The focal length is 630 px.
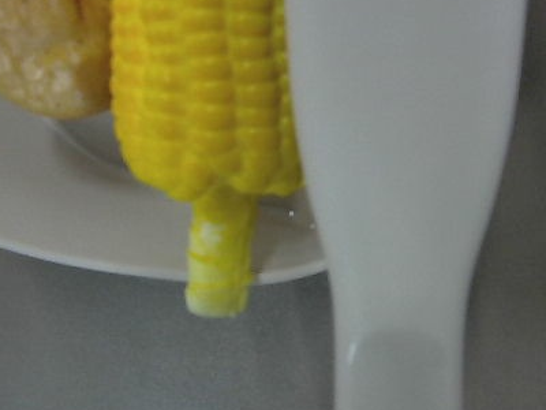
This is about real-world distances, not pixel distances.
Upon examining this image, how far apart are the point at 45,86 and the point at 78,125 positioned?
2.39 inches

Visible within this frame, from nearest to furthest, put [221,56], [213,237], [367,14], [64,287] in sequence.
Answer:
[367,14] < [221,56] < [213,237] < [64,287]

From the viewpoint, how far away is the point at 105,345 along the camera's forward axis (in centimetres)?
25.1

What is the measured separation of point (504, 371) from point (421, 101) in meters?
0.102

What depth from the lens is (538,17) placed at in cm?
13.8

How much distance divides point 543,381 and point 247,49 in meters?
0.113

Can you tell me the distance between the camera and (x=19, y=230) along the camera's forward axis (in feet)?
0.600

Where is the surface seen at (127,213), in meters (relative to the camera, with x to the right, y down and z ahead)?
(-0.043, 0.003, 0.193)

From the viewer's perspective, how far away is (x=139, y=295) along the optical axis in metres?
0.233

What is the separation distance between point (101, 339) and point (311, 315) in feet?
0.320

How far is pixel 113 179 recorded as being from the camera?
21.1 cm

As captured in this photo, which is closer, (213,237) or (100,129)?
(213,237)

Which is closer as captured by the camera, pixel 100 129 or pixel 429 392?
pixel 429 392

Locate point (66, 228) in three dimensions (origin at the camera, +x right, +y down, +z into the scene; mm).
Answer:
(-58, 7, 186)

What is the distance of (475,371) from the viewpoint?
0.558 ft

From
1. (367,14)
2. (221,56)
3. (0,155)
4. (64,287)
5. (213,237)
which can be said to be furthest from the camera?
(64,287)

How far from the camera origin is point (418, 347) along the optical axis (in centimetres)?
10.2

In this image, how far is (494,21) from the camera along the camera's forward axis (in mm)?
91

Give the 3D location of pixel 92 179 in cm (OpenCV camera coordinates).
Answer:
(-5.8, -0.8, 21.0)

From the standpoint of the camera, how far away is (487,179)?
0.323 feet

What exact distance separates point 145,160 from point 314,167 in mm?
49

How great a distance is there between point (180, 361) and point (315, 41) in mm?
163

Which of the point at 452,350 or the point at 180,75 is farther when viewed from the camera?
the point at 180,75
